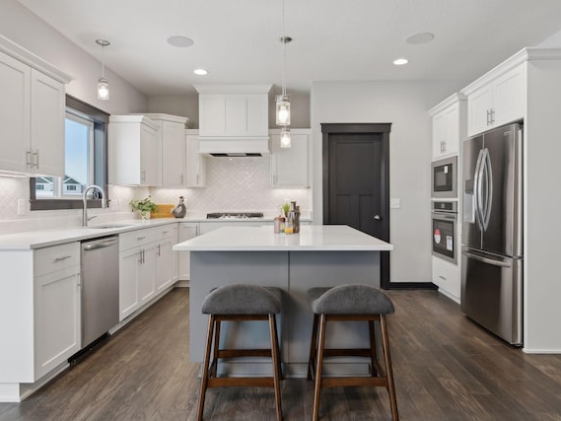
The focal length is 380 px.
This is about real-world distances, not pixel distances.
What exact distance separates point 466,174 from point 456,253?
1033 millimetres

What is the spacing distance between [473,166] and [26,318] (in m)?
3.61

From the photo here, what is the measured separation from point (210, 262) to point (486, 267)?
2377 mm

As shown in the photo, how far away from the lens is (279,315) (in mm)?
2379

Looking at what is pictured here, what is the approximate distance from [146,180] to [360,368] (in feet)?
11.1

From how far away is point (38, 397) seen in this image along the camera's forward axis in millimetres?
2209

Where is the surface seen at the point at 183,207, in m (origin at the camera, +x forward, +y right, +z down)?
(5.40, -1.39, -0.04)

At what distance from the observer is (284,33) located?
3.54m

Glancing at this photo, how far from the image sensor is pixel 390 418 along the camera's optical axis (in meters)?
1.97

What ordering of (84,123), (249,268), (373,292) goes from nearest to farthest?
(373,292) < (249,268) < (84,123)

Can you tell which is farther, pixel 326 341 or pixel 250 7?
pixel 250 7

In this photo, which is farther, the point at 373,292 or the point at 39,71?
the point at 39,71

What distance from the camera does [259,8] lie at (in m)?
3.09

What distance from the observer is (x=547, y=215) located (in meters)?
2.82

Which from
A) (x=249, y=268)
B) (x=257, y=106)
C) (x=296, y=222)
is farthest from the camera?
(x=257, y=106)

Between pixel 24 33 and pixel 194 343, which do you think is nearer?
pixel 194 343

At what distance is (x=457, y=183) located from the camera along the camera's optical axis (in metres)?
4.13

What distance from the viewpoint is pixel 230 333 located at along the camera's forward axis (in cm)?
238

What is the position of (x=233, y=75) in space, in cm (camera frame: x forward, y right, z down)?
(471, -59, -169)

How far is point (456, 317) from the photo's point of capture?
12.1ft

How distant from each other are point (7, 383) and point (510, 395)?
2928mm

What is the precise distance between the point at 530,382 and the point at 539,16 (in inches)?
115

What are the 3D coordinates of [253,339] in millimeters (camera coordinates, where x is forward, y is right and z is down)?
(2381, -169, 818)
